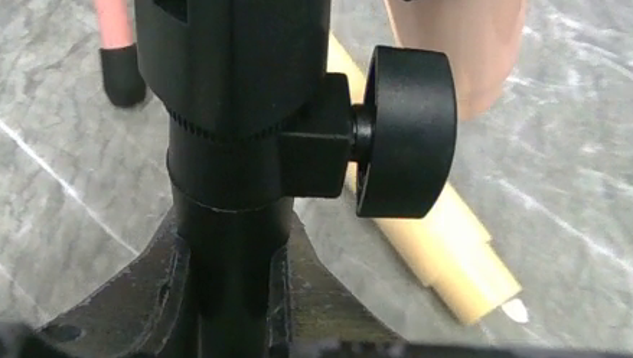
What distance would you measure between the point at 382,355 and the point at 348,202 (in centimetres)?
23.1

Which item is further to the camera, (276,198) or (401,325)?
(401,325)

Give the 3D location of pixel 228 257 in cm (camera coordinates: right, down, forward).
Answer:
(-1.6, 1.4, 10.9)

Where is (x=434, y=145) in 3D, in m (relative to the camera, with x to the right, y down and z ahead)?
(0.018, -0.005, 0.099)

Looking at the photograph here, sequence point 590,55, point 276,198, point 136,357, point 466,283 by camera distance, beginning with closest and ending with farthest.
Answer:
point 136,357, point 276,198, point 466,283, point 590,55

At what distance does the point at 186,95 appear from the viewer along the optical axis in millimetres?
85

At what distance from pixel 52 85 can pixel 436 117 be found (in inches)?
9.13

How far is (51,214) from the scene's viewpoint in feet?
0.812

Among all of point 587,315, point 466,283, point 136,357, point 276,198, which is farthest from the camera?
point 587,315

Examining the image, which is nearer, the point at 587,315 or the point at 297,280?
the point at 297,280

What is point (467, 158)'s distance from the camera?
11.16 inches

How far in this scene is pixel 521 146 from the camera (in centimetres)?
29.0

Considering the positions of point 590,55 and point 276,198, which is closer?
point 276,198

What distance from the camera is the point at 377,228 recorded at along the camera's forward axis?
26.0 cm

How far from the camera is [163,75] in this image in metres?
0.086

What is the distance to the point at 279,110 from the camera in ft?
0.297

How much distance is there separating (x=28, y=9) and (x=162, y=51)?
0.259m

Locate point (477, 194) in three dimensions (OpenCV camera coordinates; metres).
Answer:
(0.069, 0.006, 0.275)

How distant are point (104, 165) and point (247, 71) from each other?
19.6cm

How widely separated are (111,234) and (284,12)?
188 millimetres

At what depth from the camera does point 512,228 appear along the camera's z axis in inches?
10.55

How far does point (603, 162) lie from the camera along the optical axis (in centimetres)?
29.0

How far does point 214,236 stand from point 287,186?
15mm
